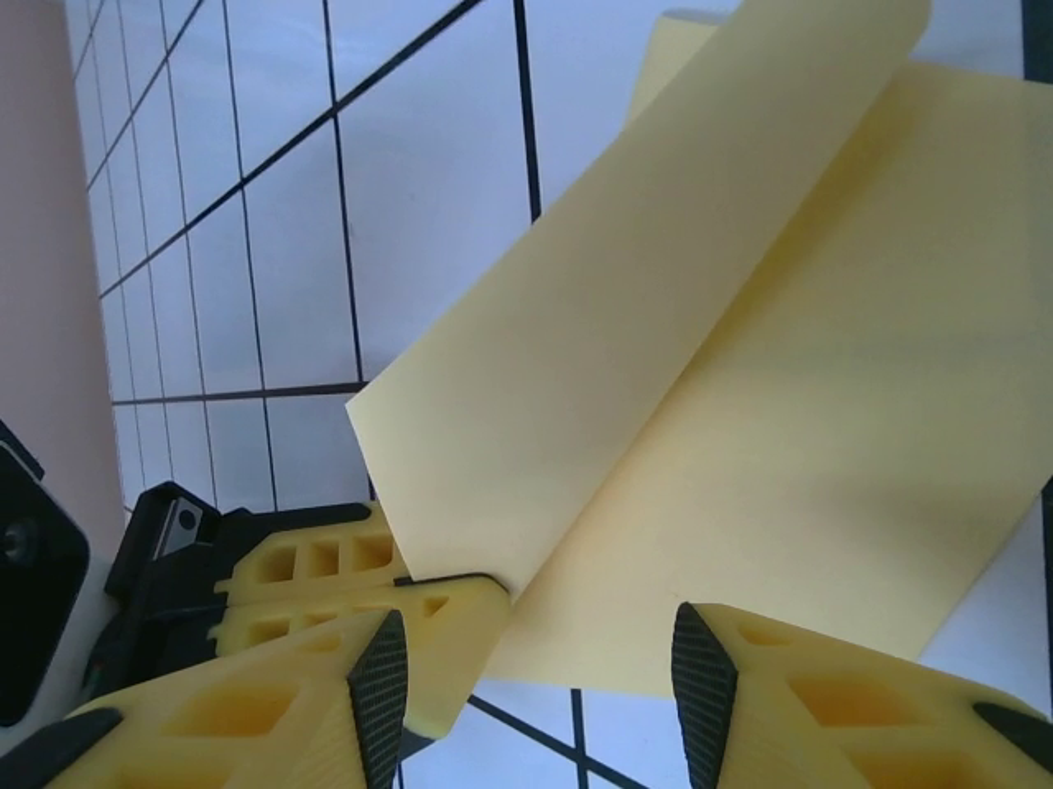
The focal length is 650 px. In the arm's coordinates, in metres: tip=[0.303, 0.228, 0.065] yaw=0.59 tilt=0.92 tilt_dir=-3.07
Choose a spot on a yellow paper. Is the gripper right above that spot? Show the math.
Yellow paper: pixel (849, 447)
Where the gripper would land: (741, 561)
Gap right in the image: about 0.021 m
Gap up in the image: about 0.024 m
Image right, in the arm's axes = (cos(yaw), sin(yaw)) = (cos(0.59), sin(0.59)) = (0.831, 0.556)
Image up, in the arm's axes = (-sin(yaw), cos(yaw)) = (-0.556, 0.831)
Move = gap right * image right + gap up * image up = 0.021 * (0.831, 0.556) + 0.024 * (-0.556, 0.831) = (0.004, 0.032) m
Goal = tip + move = (0.303, 0.228) + (0.004, 0.032) = (0.307, 0.260) m
Length of the move = sqrt(0.004^2 + 0.032^2) = 0.032 m
Lined up (within 0.02 m)? 0.032 >= 0.02, so no
